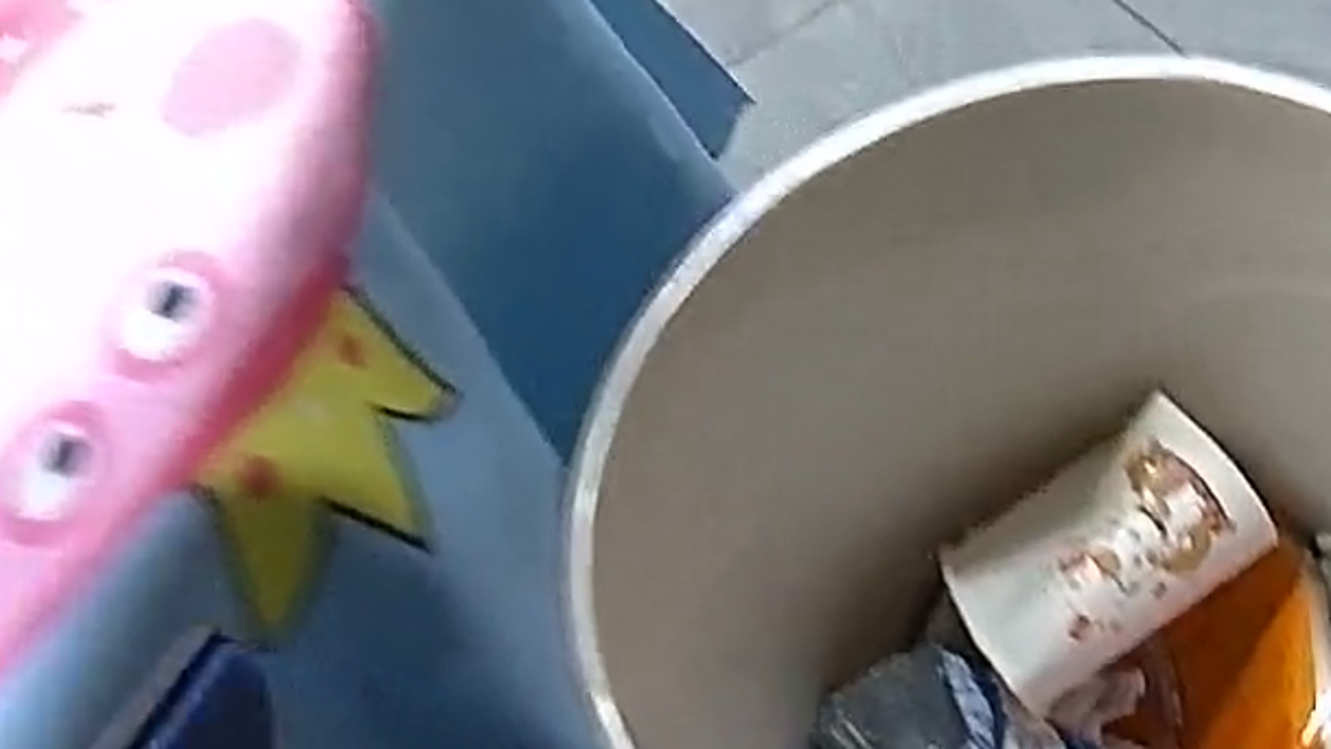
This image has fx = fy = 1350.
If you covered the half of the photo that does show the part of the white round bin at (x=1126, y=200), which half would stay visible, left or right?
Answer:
left
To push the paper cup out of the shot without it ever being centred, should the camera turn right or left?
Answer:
left
